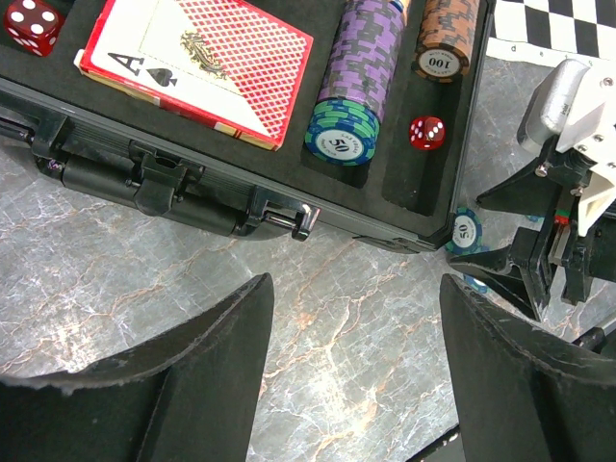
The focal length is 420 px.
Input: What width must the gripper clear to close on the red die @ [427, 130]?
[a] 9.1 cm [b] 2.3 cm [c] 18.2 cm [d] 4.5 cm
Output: [b]
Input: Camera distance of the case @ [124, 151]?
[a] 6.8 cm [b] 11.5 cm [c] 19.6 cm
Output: [c]
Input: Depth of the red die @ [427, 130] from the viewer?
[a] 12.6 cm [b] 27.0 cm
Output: [b]
